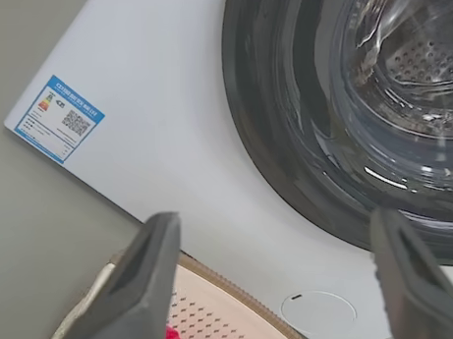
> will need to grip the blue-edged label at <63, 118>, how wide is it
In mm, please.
Approx. 67 mm.
